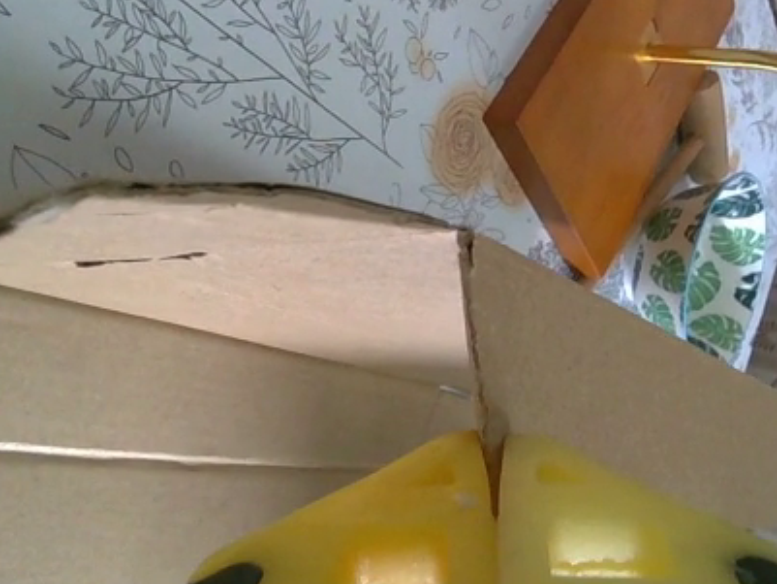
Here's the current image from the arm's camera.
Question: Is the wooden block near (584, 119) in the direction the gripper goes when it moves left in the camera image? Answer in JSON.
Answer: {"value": "no"}

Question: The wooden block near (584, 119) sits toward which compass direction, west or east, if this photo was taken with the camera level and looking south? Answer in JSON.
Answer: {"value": "west"}

